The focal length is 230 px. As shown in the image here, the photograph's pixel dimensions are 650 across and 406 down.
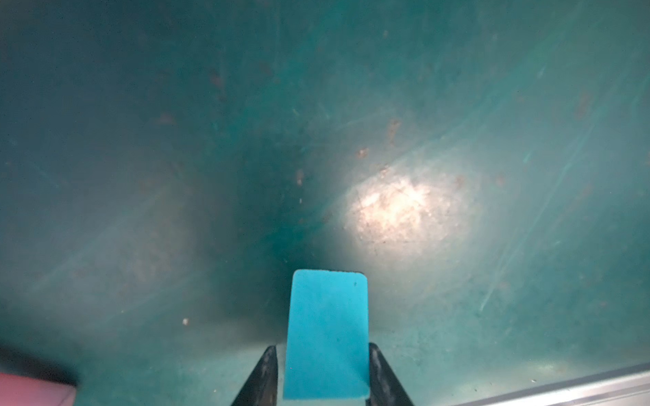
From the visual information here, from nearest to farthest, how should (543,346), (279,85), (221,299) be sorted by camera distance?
(279,85)
(221,299)
(543,346)

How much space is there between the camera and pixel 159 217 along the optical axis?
7.5cm

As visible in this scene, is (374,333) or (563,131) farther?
(374,333)

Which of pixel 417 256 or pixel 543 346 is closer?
pixel 417 256

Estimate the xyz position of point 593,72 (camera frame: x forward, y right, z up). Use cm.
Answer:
(7.5, 8.1, 3.6)

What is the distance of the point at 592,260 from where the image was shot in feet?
0.327

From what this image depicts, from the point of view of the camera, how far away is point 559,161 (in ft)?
0.274

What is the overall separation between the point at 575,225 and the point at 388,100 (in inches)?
3.58

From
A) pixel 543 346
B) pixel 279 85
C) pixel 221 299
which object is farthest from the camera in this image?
pixel 543 346

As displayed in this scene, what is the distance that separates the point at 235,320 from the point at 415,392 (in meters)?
0.105

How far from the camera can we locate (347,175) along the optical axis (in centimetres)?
7.8

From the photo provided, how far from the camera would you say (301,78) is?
6.8 cm

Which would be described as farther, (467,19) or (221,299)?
(221,299)

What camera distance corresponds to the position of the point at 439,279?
0.095 meters

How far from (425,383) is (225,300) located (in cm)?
11.2

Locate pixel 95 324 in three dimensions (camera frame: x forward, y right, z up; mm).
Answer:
(86, -91, -45)

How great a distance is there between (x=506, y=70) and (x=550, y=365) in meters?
0.147

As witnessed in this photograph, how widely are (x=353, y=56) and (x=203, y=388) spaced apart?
14.2 centimetres

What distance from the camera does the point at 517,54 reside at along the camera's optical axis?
0.235ft

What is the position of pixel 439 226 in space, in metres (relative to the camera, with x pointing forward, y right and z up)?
(0.087, 0.043, -0.009)

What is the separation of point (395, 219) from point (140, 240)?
0.090 metres

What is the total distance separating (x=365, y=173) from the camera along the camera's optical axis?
0.078m

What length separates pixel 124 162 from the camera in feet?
0.227
